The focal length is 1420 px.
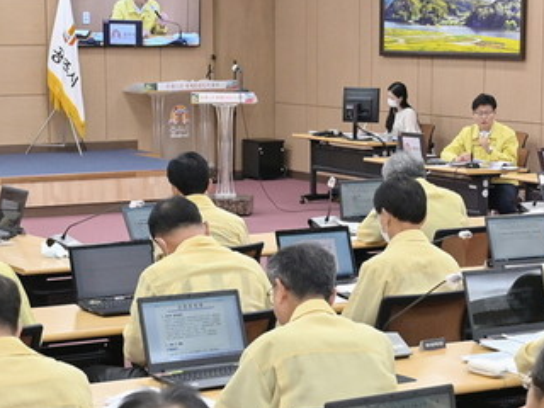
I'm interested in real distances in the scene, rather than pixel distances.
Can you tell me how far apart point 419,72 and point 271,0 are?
262 cm

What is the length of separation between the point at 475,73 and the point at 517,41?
706 millimetres

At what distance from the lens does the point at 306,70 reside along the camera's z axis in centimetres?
1567

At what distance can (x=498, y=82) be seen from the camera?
1316 centimetres

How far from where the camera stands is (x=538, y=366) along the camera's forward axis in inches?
106

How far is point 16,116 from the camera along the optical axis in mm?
14754

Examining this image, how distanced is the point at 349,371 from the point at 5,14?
37.0 ft

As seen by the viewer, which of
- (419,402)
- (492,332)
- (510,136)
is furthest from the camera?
(510,136)

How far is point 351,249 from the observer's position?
6.80 m

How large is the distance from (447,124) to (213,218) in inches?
288

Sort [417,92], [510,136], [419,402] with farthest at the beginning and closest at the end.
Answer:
[417,92] > [510,136] > [419,402]

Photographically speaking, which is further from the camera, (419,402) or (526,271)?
(526,271)

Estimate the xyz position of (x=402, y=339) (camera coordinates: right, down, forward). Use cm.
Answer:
(49, 50, 527)

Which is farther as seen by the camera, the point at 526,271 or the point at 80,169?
the point at 80,169

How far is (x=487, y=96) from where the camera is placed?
11.8m

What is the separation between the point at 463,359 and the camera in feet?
16.4

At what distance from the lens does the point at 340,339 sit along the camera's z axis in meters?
3.97

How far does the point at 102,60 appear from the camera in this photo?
15.1 meters

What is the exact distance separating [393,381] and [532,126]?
356 inches

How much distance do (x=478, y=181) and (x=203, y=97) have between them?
125 inches

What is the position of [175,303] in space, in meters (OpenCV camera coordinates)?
(-0.33, 0.34, 4.86)

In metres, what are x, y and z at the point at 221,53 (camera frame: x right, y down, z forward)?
(-0.56, -1.67, 15.82)
